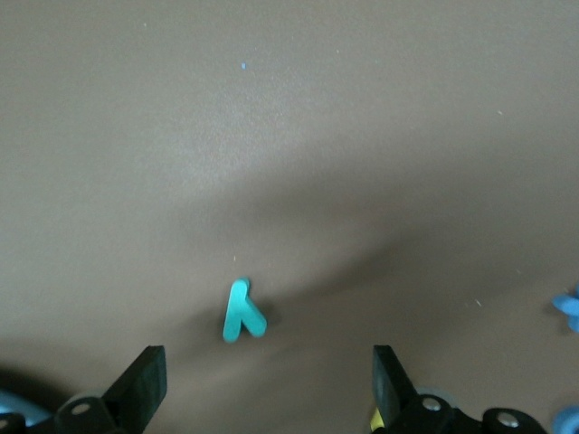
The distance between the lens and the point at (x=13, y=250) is 19.4 centimetres.
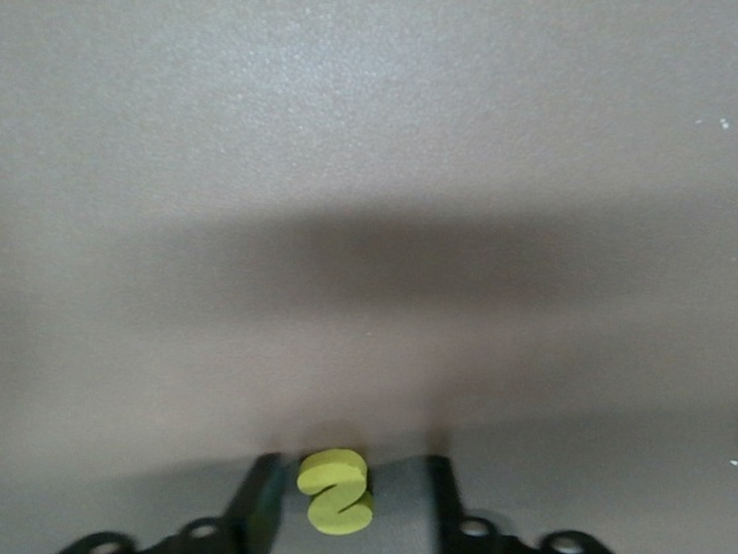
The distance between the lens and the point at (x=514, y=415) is 14.9 centimetres.
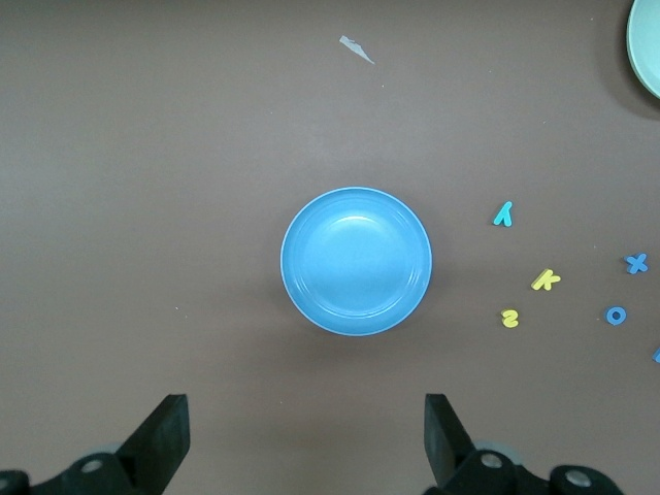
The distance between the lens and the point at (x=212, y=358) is 57.7 centimetres.
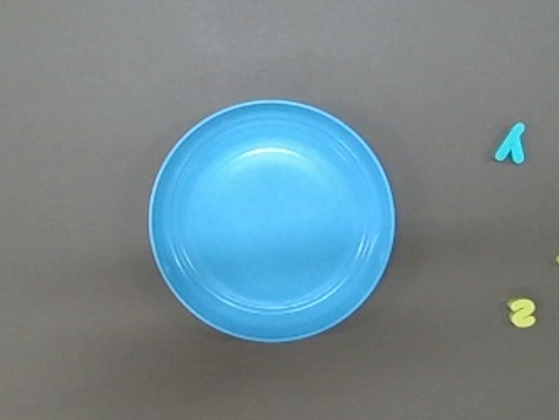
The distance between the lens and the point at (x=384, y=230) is 53.1 centimetres.
